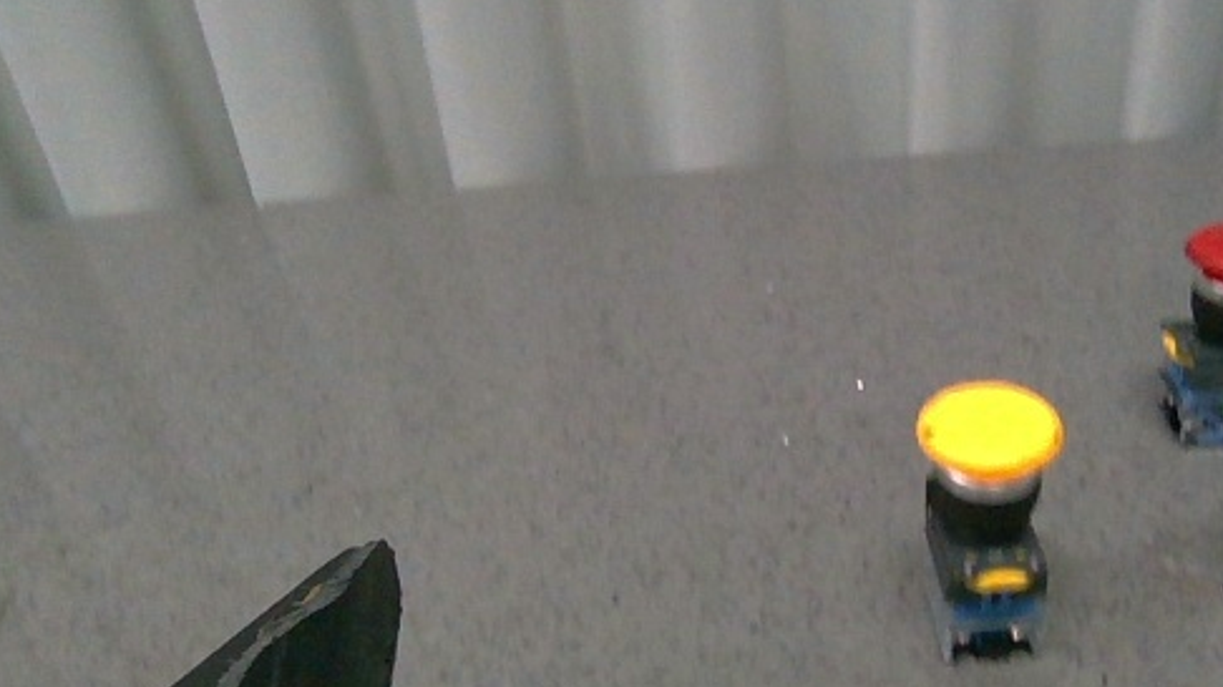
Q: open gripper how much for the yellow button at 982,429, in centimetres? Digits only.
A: 3.8
